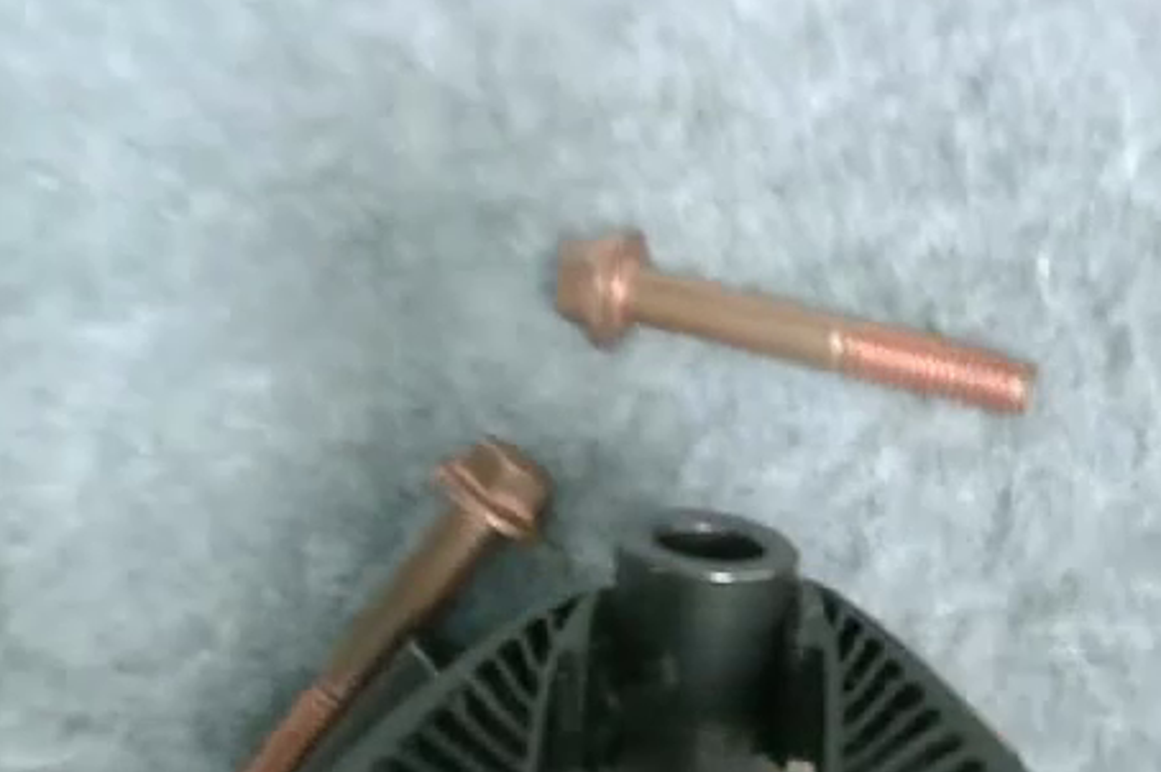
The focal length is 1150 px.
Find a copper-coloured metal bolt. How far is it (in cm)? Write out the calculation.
Position in the image: (609, 287)
Edges: (558, 279), (980, 347)
Apparent size = √((980 − 558)² + (347 − 279)²) = 427 px
Actual size ≈ 6.5 cm
Depth = focal length × actual size / apparent size = 1150 × 6.5 / 427 = 17.5 cm
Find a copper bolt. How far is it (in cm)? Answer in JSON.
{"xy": [497, 486], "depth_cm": 17.3}
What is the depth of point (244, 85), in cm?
22.2
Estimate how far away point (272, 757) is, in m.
0.18
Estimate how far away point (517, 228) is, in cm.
19.9
